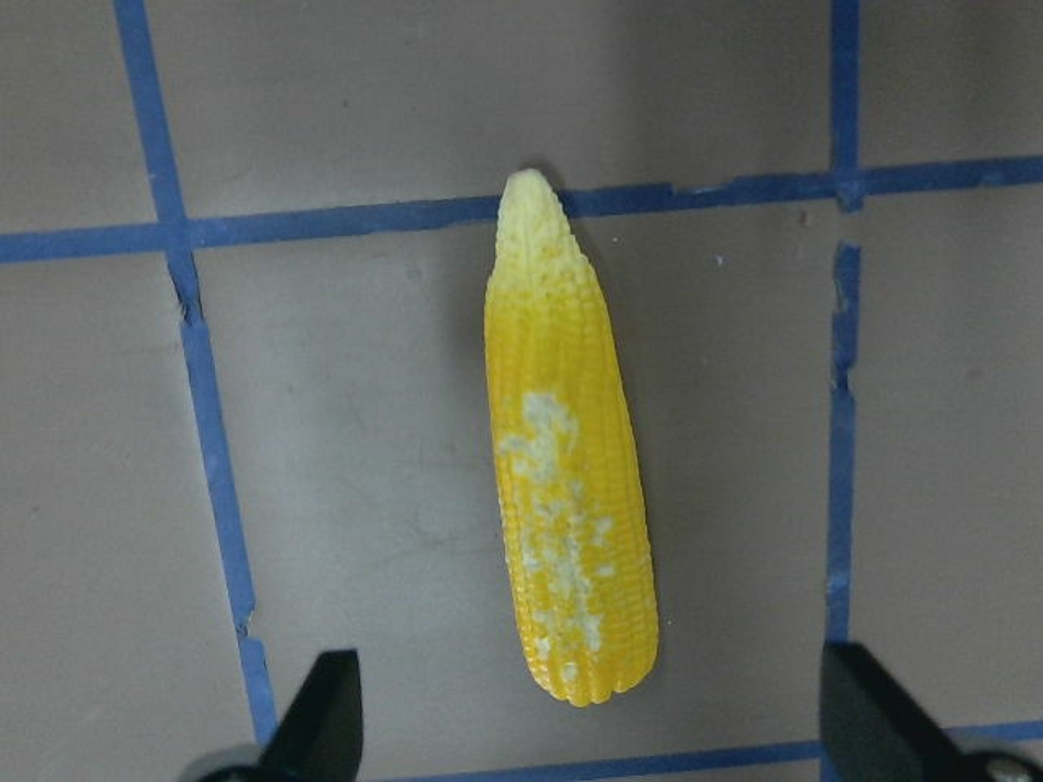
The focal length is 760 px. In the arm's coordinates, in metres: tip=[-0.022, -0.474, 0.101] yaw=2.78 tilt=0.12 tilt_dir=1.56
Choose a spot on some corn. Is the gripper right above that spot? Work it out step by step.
Corn: pixel (563, 439)
Going straight down, the gripper lands at: (554, 510)
Offset right in the image ≈ 0.003 m
Offset up in the image ≈ 0.024 m
Image right, in the arm's axes = (cos(yaw), sin(yaw)) = (cos(2.78), sin(2.78)) = (-0.935, 0.354)
Image up, in the arm's axes = (-sin(yaw), cos(yaw)) = (-0.354, -0.935)
Move = offset right × image right + offset up × image up = 0.003 × (-0.935, 0.354) + 0.024 × (-0.354, -0.935) = (-0.011, -0.021) m
Target = tip + move = (-0.022, -0.474) + (-0.011, -0.021) = (-0.033, -0.495) m
Length of the move = √((-0.011)² + (-0.021)²) = 0.024 m
Lined up (within 0.02 m)? 0.024 ≥ 0.02, so no
